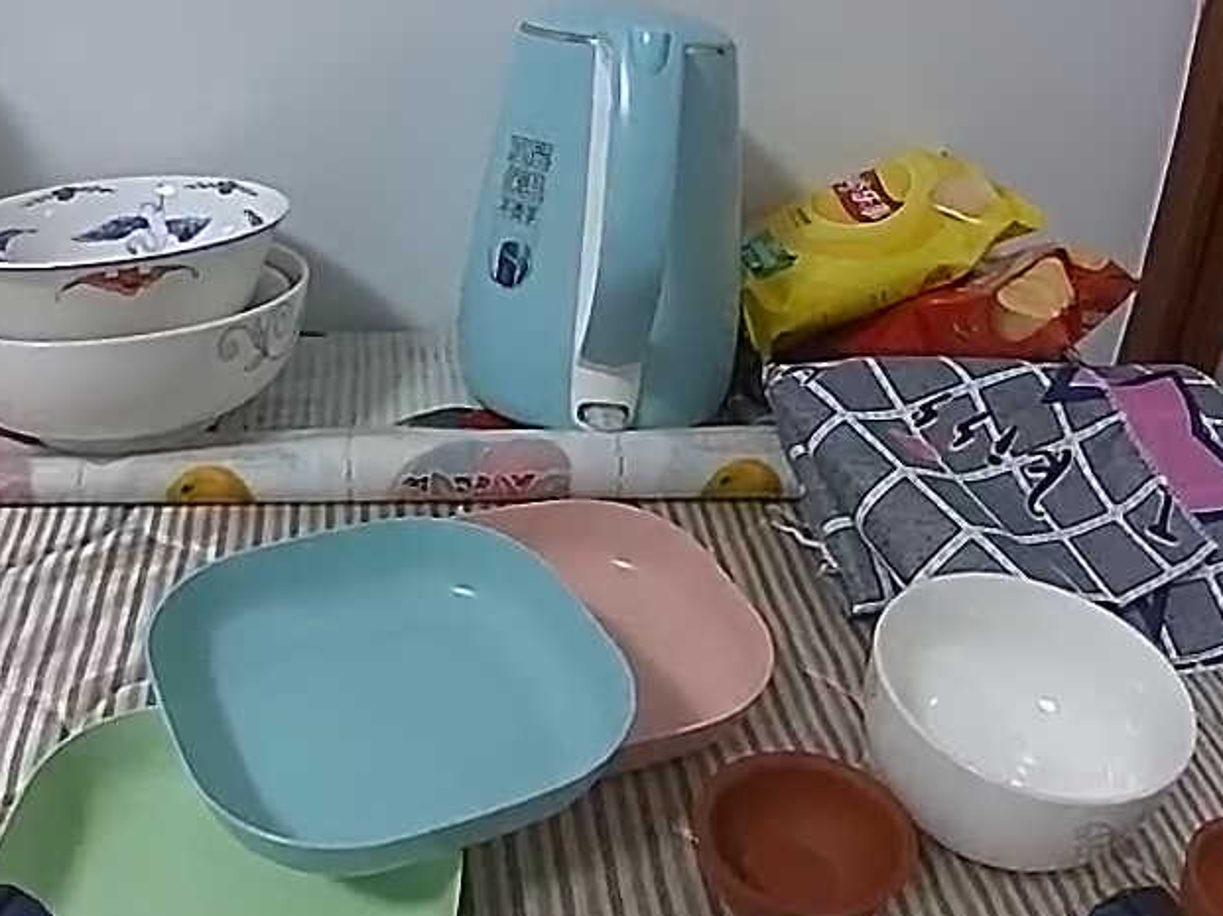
[request] Estimate the true distance between the blue kettle at (595, 296) and the pink plate at (684, 625).
[reply] Roughly 5.7 inches.
[request] For a 2 inches opening, is the blue kettle at (595, 296) narrow enough?
[reply] Nope.
[request] Quick one: the white bowl at (1023, 723) or the blue kettle at (595, 296), which is farther out from the camera?
[reply] The blue kettle.
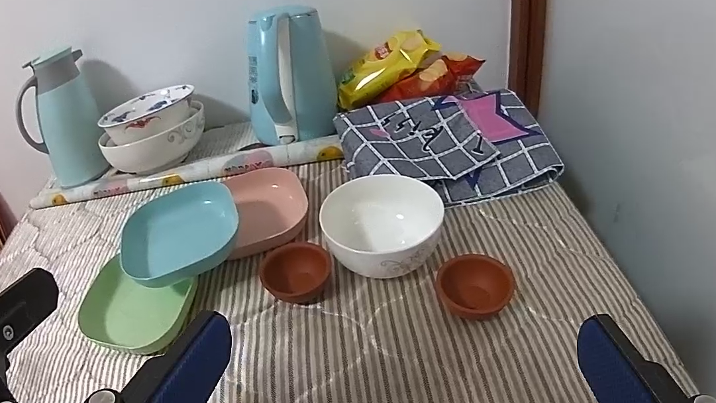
[request] Estimate the true distance between the pink plate at (269, 196) and the green plate at (122, 315).
[reply] Roughly 9.7 inches.
[request] Quick one: the green plate at (122, 315) or the blue kettle at (291, 73), which is farther out from the camera?
[reply] The blue kettle.
